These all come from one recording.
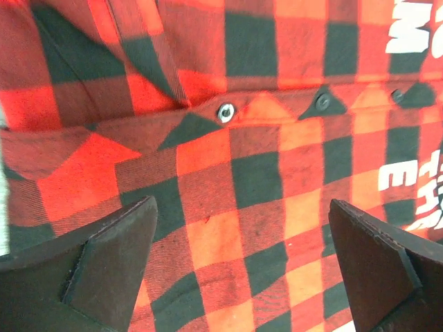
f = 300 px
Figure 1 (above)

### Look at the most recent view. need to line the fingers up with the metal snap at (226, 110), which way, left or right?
Left

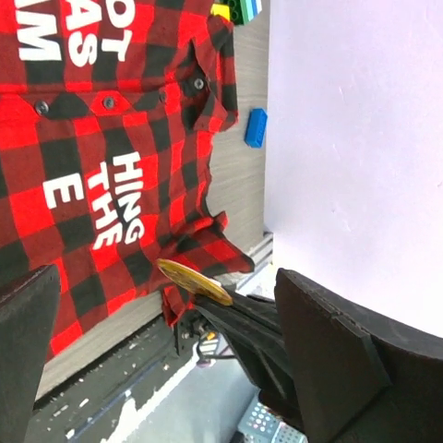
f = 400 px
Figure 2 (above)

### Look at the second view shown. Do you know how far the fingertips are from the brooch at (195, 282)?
6.1 cm

